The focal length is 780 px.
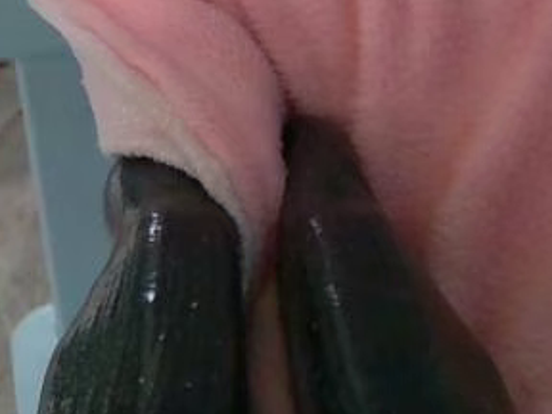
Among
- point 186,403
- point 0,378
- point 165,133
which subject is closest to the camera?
point 186,403

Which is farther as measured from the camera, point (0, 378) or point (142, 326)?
point (0, 378)

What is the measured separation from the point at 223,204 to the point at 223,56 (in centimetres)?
1.8

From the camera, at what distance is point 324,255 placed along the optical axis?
0.071 metres

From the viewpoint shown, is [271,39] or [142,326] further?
[271,39]

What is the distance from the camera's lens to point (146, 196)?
7.8cm

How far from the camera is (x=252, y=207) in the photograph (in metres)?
0.078

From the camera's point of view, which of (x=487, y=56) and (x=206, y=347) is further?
(x=487, y=56)

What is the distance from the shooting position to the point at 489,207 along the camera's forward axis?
87mm

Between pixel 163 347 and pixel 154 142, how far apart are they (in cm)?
2.6

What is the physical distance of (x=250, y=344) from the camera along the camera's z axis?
76 millimetres

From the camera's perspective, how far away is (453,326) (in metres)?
0.068

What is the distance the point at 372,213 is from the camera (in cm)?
7.6

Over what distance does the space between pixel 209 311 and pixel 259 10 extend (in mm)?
40

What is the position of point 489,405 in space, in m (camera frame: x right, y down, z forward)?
(0.016, 0.015, 0.065)

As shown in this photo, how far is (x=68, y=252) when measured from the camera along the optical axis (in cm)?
42.8

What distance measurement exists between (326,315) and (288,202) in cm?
1.6

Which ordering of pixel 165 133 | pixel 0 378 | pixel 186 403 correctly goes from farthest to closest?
pixel 0 378 > pixel 165 133 > pixel 186 403

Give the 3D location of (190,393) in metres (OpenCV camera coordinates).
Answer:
(-0.007, 0.014, 0.061)

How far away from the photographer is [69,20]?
9.6 centimetres

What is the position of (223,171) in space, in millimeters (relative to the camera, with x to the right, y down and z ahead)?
(-5, -4, 78)
